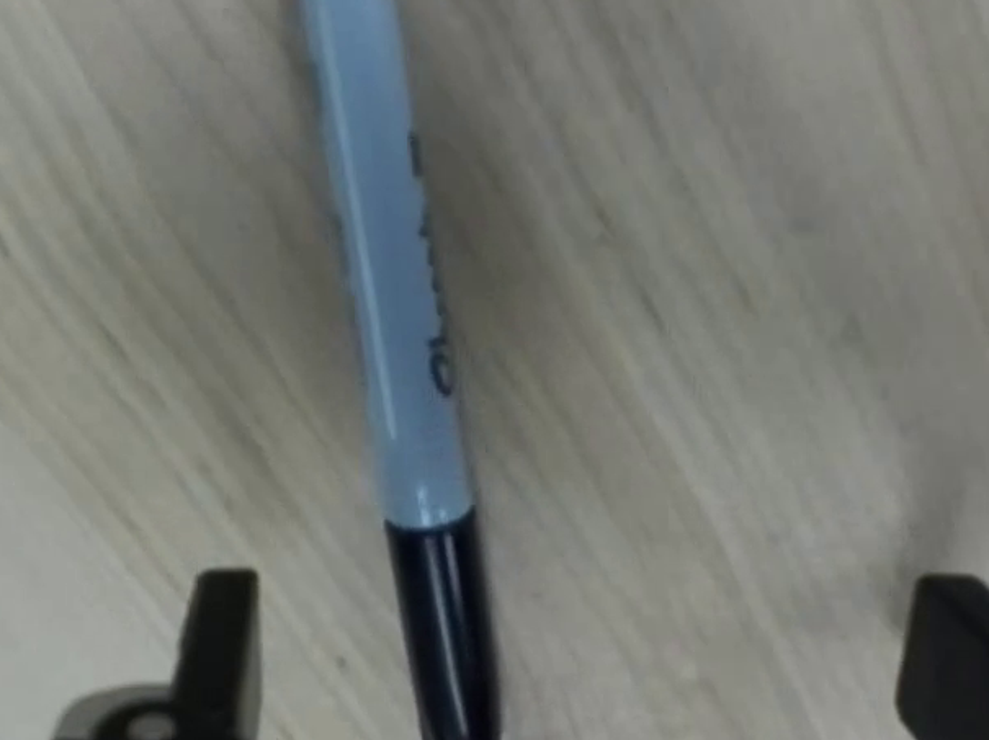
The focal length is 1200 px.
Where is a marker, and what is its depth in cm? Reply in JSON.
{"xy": [438, 502], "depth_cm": 16.4}
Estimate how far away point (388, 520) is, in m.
0.169
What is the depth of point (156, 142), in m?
0.160
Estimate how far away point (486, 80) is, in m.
0.150
